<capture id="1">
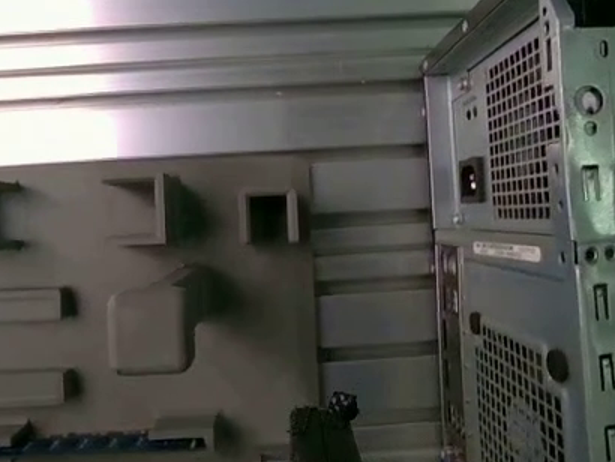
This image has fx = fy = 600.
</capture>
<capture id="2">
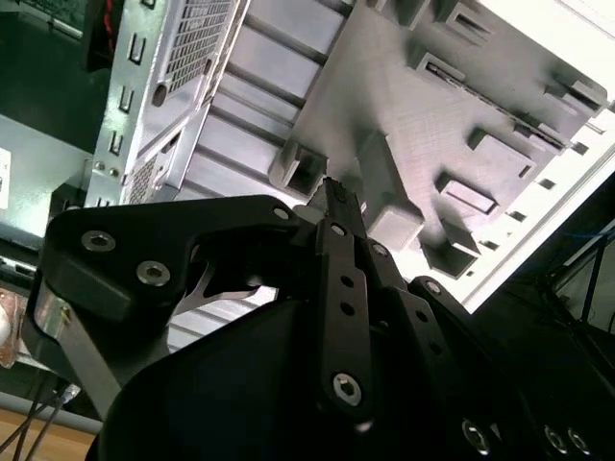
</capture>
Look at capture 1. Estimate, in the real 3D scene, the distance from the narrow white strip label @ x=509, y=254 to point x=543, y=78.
7.4 centimetres
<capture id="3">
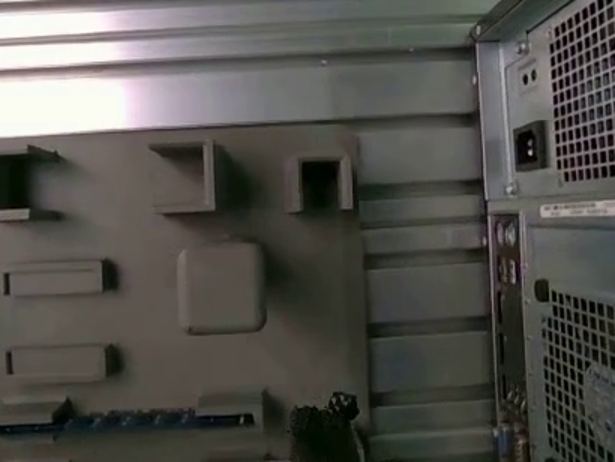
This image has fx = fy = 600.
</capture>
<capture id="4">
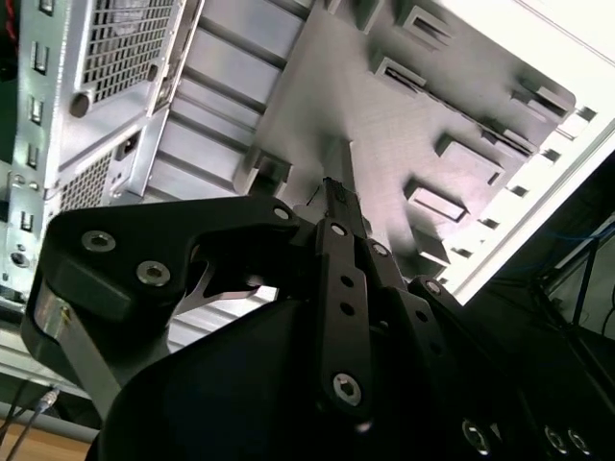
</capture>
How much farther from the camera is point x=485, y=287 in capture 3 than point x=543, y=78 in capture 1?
15.0 centimetres
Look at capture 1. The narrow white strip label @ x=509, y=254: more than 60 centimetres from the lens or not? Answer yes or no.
no
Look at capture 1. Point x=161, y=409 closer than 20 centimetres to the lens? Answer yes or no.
no
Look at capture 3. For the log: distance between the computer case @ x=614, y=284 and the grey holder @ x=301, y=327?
16.9 centimetres
